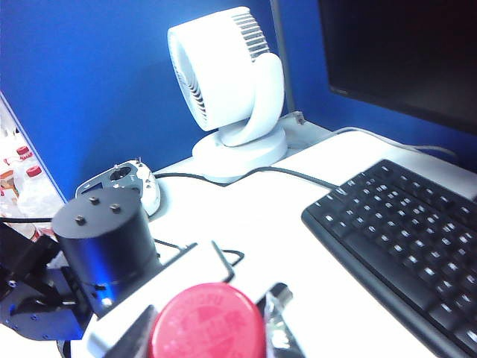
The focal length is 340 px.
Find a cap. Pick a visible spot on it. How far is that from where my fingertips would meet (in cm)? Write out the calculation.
Where the fingertips would meet: pixel (211, 309), depth ~ 9.6 cm
Cap: pixel (211, 320), depth ~ 8.8 cm
Ahead = object depth - fingertip depth = 8.8 - 9.6 = -0.8 cm
Right of the fingertips ~ 0.1 cm
Down from the fingertips ~ 0.0 cm
Straight-line distance = sqrt(ahead**2 + right**2 + down**2) = sqrt((-0.8)**2 + 0.1**2 + 0.0**2) = 0.8 cm
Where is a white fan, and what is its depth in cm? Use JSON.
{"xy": [229, 74], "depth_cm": 56.8}
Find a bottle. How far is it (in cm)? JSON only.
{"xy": [39, 199], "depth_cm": 154.4}
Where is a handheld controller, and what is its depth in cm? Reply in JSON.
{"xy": [133, 174], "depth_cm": 68.3}
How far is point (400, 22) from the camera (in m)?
0.32
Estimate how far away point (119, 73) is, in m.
0.69
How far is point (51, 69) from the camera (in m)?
0.64
